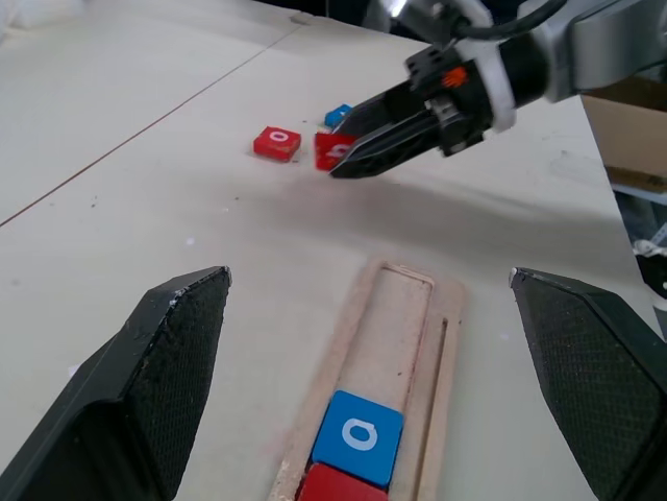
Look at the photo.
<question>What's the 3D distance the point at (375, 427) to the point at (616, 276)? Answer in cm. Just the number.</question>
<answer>20.9</answer>
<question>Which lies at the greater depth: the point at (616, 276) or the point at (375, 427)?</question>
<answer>point at (616, 276)</answer>
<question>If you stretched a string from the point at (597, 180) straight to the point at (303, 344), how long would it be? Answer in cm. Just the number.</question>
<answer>32.3</answer>
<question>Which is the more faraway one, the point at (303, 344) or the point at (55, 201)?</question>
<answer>point at (55, 201)</answer>
